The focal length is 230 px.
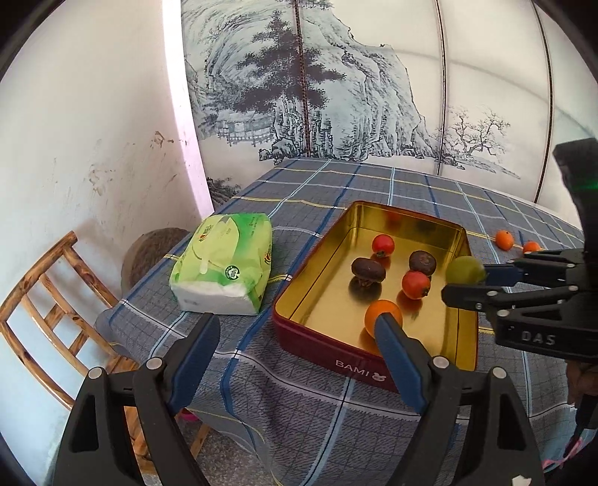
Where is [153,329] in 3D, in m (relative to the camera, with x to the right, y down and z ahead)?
(-0.170, 0.089, 0.223)

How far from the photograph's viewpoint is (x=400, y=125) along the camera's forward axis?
0.65 metres

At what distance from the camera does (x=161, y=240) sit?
0.83 metres

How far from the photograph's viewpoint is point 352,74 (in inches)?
22.90

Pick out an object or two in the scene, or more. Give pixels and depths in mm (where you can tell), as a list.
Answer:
- green tissue pack (224, 262): 233 mm
- wooden chair (55, 316)
- orange (383, 305): 197 mm

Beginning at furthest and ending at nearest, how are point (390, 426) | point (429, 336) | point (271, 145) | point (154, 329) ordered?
point (271, 145)
point (154, 329)
point (429, 336)
point (390, 426)

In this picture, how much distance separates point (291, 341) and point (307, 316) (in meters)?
0.06

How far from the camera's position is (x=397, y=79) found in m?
0.55

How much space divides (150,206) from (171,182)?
15.7 cm

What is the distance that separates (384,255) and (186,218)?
0.98 meters

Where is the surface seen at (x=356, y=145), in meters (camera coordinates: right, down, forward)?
(0.211, -0.388, 0.745)

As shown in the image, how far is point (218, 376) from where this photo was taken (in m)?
0.17

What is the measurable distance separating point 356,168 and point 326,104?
27.8 centimetres

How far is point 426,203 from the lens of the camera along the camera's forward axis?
0.44 metres

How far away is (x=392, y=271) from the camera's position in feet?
0.93

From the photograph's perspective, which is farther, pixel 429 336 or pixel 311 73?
pixel 311 73

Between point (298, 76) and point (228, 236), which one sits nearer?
point (228, 236)

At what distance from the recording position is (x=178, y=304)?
0.24 metres
